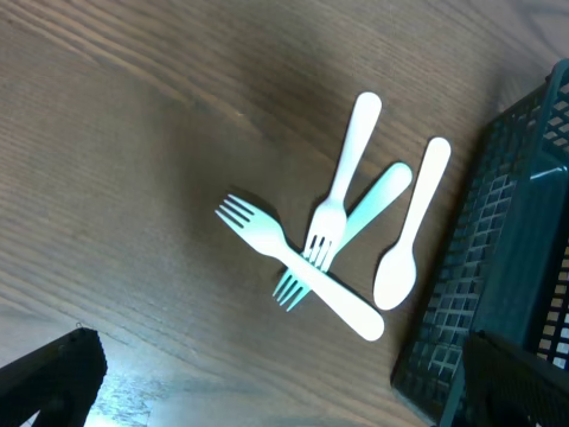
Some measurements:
Relative to the jaws, the side-to-side position of the dark basket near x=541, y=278 is 234 mm to the right.
Horizontally, the white fork near x=330, y=215 is offset from the gripper to the right.
